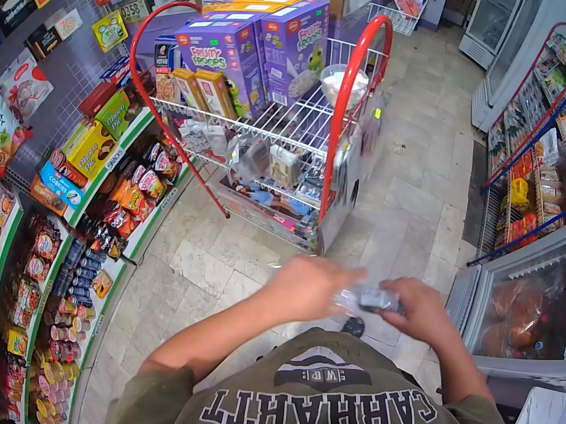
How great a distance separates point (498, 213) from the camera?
1329 millimetres

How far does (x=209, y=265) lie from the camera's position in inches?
55.47

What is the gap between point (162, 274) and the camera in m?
1.41

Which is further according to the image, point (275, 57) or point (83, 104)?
point (83, 104)

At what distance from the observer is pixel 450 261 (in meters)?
1.30

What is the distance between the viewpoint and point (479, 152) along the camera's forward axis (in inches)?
64.27

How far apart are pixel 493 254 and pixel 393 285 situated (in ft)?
4.83

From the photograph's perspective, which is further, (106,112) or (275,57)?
(106,112)

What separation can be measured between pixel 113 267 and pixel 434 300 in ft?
5.44

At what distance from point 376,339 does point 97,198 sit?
6.069 feet

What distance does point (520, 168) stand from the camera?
98.2cm

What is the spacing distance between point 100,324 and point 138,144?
1180 mm

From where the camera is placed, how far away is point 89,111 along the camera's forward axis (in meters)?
0.92

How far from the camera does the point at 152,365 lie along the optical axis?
0.865 ft

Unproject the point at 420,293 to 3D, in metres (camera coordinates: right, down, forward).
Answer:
(0.204, 0.119, 0.317)

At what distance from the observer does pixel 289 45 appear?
444 millimetres

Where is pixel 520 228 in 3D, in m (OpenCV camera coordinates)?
(1.204, 0.060, 0.838)

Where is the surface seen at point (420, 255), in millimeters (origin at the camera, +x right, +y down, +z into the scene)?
(819, 251, 1315)

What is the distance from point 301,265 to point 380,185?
4.644ft

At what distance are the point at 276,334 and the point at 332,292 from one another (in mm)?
1029
